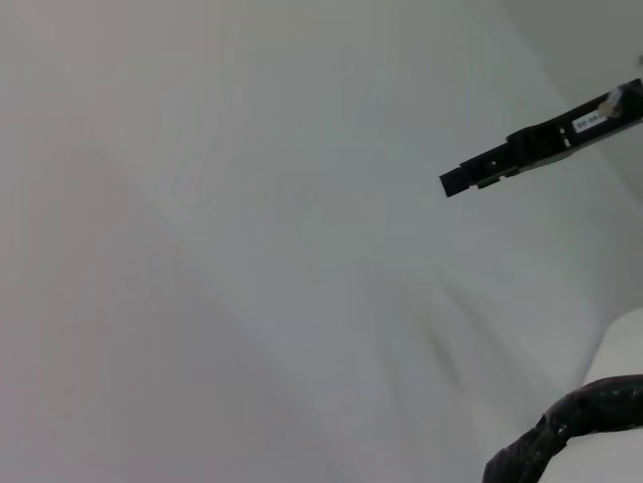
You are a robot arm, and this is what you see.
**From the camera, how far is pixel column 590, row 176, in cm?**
73.1 cm

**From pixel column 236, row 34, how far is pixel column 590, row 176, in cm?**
46.2 cm

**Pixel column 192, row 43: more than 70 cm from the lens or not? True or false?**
false

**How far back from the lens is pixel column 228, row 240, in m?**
0.430 m

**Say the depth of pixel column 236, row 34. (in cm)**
49.9 cm

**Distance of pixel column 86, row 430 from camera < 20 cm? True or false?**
false

